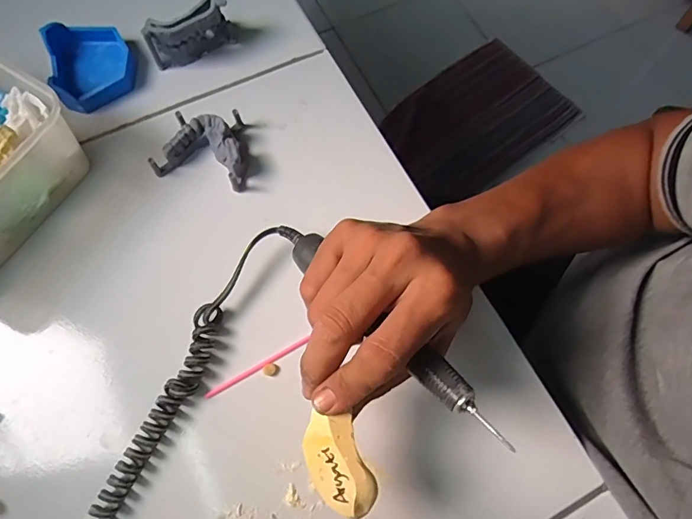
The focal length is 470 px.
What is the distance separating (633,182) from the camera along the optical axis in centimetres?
36.0

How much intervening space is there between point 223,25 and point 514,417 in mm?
388

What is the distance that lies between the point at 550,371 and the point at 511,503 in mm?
126

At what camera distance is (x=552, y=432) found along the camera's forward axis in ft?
1.022

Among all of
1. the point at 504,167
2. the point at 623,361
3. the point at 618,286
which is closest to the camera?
the point at 623,361

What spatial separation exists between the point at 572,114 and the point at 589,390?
1158 millimetres

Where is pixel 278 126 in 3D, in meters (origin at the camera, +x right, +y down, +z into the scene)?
(-0.056, -0.111, 0.392)

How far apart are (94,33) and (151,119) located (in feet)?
0.308

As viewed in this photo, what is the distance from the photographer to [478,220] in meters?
0.326

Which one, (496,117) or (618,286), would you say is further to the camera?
(496,117)

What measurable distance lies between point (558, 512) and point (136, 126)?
0.422 m

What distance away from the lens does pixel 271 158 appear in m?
0.380

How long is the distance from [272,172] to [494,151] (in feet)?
3.439

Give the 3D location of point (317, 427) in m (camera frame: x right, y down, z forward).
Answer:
(-0.015, 0.090, 0.249)

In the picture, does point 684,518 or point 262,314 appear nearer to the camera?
point 684,518

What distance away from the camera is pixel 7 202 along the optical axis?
0.324m

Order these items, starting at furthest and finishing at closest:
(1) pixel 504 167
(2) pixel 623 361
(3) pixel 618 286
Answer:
(1) pixel 504 167 > (3) pixel 618 286 > (2) pixel 623 361

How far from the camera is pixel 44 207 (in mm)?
347

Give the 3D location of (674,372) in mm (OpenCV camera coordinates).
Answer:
(189, 65, 269)

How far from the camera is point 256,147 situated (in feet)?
1.260

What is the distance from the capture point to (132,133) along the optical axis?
0.389 meters

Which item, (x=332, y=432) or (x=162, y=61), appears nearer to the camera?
(x=332, y=432)

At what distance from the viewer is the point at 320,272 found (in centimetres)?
26.7
